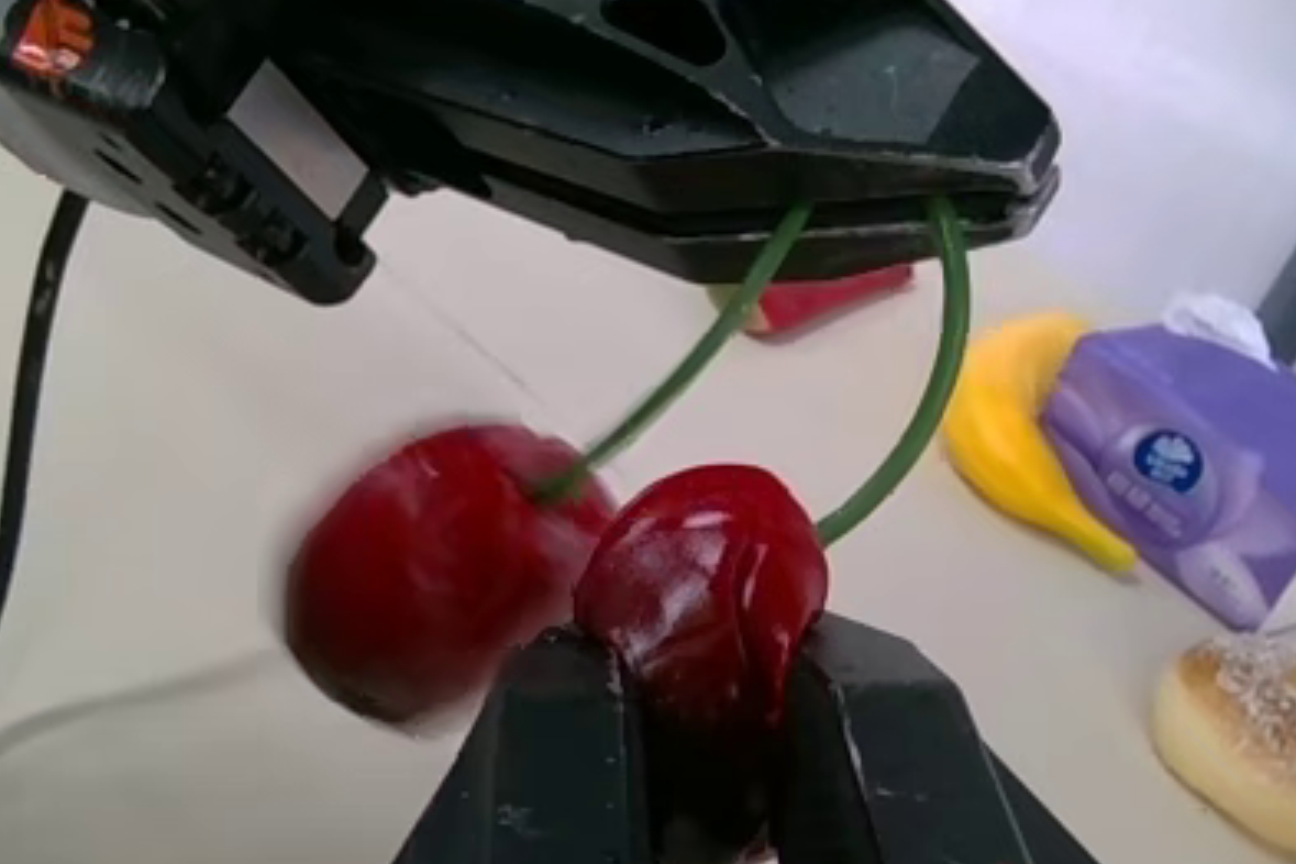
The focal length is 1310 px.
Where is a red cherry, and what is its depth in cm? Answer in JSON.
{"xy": [430, 568], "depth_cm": 9.9}
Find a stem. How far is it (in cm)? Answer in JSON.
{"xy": [951, 262], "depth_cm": 10.0}
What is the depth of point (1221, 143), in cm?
76.9
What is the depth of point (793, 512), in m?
0.087
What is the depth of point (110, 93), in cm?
12.1
